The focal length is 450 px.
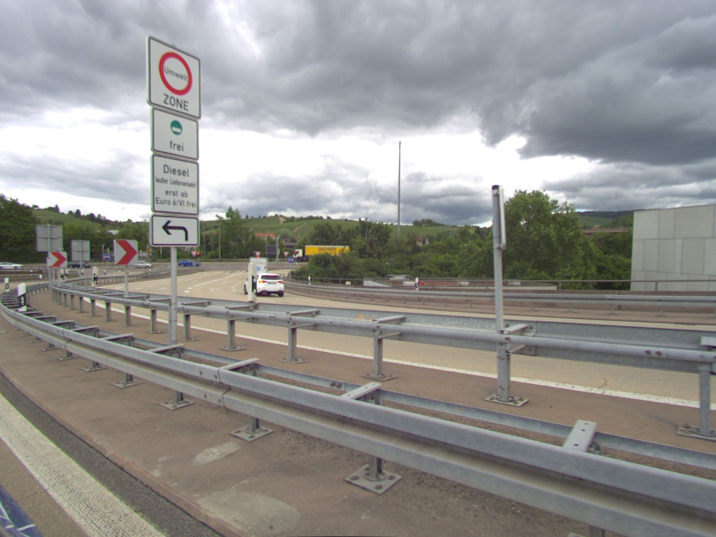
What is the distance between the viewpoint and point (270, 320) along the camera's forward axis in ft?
20.6

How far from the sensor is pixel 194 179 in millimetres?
6193

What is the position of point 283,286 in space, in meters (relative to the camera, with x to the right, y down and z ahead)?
(-4.47, 1.07, 26.50)

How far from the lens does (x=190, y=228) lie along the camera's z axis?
6129 mm

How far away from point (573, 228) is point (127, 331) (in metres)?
62.1

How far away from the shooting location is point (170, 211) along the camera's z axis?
5.87 meters

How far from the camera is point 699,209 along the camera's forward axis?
56.3m

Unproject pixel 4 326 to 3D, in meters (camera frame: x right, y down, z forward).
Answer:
(-9.48, 1.51, 11.63)

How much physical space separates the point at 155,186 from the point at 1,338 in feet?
22.9

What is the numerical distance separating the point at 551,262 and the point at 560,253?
17.5 ft

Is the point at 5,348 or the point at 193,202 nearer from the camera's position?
the point at 193,202

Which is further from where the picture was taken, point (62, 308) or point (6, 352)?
point (62, 308)

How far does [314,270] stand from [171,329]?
197ft

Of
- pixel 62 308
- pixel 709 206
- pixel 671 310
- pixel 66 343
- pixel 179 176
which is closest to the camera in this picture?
pixel 179 176

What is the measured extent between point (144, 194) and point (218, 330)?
3883mm

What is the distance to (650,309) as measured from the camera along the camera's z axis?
15.2 meters

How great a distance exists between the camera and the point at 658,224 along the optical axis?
204ft

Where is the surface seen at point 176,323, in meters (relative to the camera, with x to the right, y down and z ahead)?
(-4.22, 1.25, 10.22)

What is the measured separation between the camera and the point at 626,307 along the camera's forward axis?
51.4ft

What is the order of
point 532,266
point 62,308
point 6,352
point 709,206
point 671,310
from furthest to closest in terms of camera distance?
point 532,266, point 709,206, point 671,310, point 62,308, point 6,352

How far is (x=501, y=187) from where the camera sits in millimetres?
3851

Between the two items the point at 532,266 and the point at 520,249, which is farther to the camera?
the point at 532,266

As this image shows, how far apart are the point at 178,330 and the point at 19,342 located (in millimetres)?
3708
